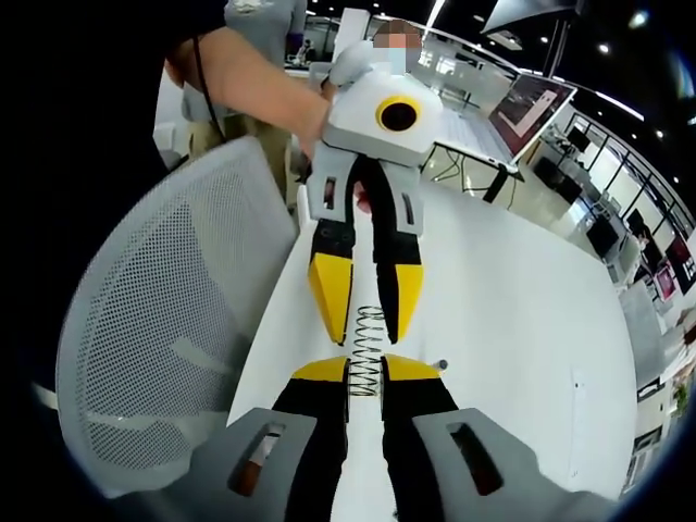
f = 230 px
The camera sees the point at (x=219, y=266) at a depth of 22.1 cm.
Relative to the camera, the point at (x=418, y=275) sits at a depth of 13.9 cm.
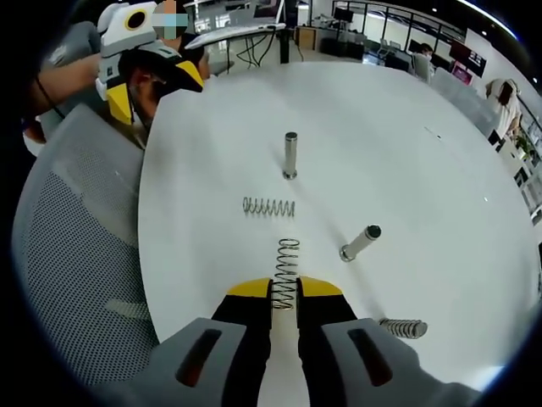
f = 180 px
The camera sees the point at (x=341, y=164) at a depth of 21.8 cm.
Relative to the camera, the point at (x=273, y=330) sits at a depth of 12.0 cm.
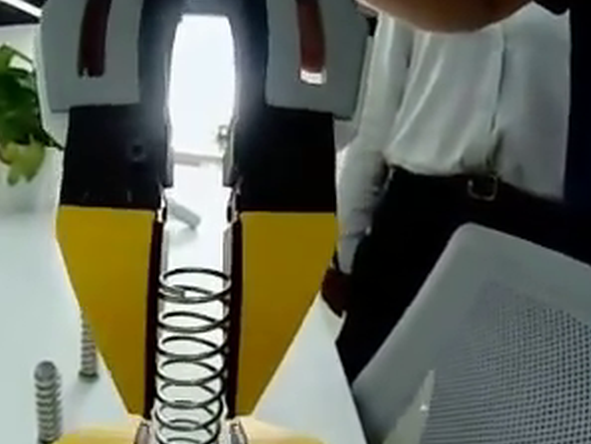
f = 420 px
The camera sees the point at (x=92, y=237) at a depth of 7.8 cm.
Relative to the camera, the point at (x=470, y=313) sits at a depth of 28.6 cm.
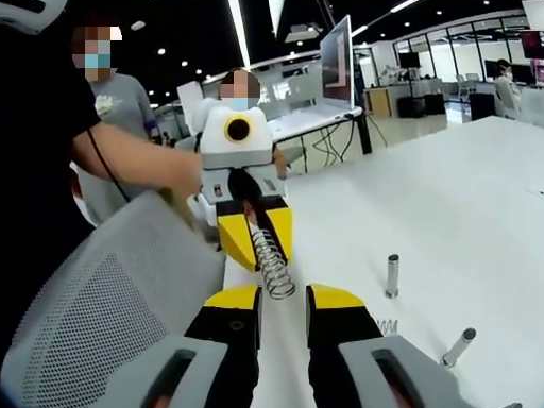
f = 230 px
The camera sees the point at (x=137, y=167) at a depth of 30.2 cm.
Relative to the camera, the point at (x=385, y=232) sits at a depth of 31.0 cm.
